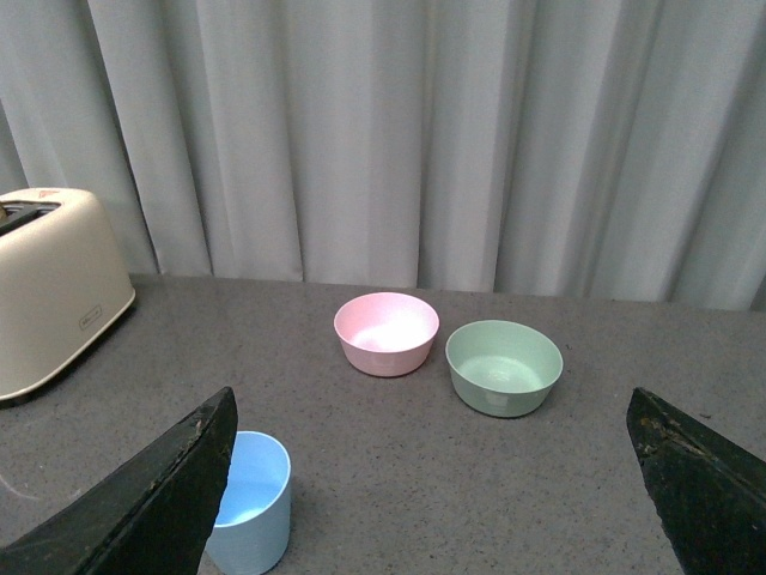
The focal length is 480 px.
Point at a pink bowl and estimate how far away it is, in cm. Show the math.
Pixel: (387, 330)
Endpoints: (338, 334), (435, 334)
Span in the image = 435 - 338 = 97 px
True span: about 11.2 cm
Distance = focal length * true span / span in the image = 480 * 11.2 / 97 = 55.4 cm
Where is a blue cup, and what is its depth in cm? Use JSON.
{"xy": [251, 532], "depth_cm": 30.2}
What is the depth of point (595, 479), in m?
0.41
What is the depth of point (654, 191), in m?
0.62
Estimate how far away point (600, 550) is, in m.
0.36
